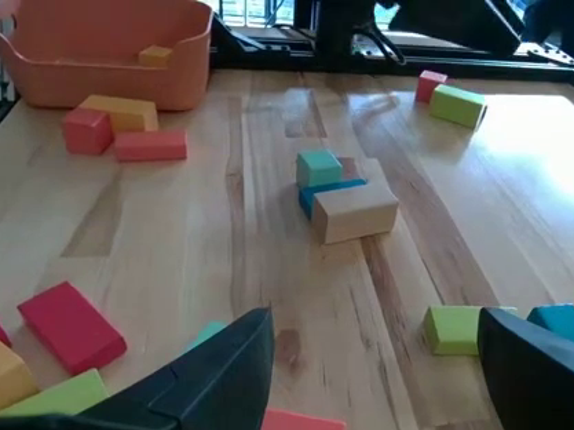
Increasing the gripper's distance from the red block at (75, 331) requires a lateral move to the right.
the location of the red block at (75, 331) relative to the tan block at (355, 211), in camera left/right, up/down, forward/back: 158 millimetres to the left, 73 millimetres down and 88 millimetres back
